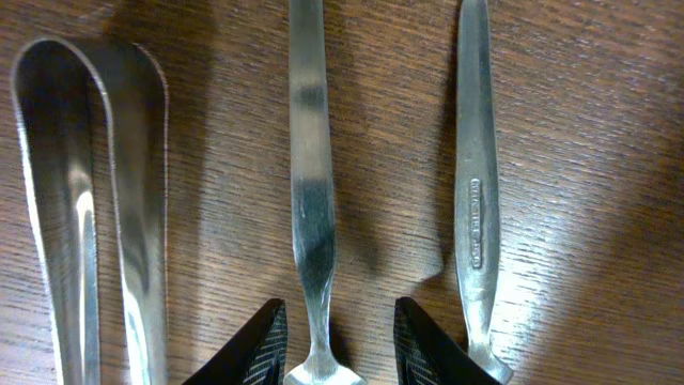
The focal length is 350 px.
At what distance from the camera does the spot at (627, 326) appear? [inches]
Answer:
4.2 in
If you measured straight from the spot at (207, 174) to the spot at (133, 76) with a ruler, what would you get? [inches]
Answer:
1.2 in
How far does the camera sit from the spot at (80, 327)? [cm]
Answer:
11.4 cm
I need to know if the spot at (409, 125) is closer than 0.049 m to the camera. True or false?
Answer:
False
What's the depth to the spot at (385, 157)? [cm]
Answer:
9.1 cm
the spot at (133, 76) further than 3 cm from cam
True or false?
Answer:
True
